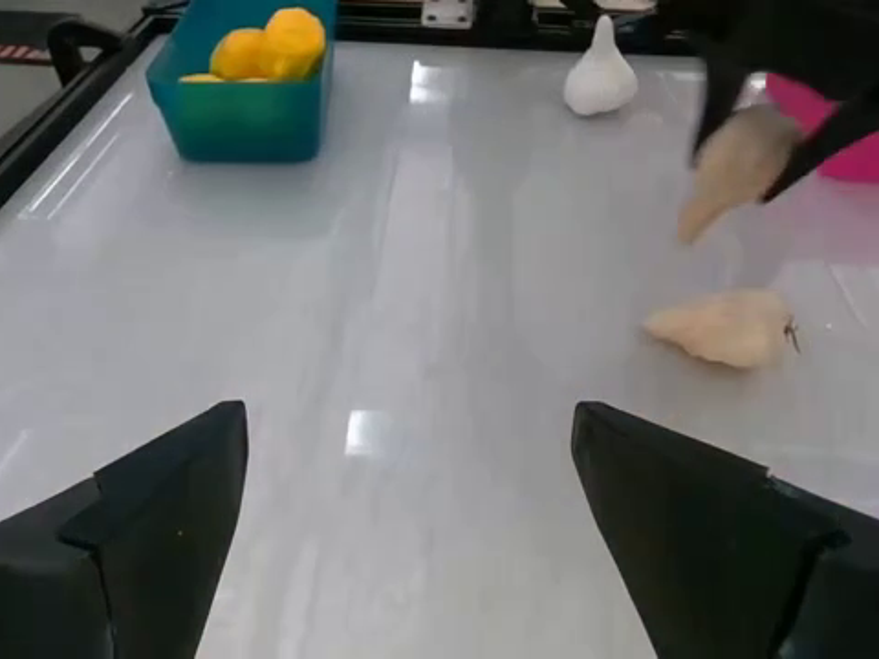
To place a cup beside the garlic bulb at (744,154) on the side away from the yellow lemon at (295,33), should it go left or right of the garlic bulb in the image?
right

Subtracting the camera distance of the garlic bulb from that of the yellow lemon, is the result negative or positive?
positive

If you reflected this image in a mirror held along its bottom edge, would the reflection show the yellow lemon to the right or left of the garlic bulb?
left

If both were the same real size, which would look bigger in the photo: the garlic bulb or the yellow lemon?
the garlic bulb

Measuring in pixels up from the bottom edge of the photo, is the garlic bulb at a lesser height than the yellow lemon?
yes

